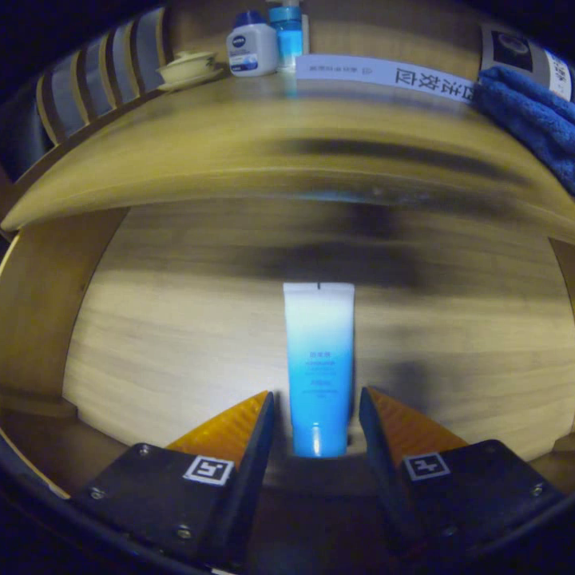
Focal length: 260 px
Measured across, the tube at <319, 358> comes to 0.038 m.
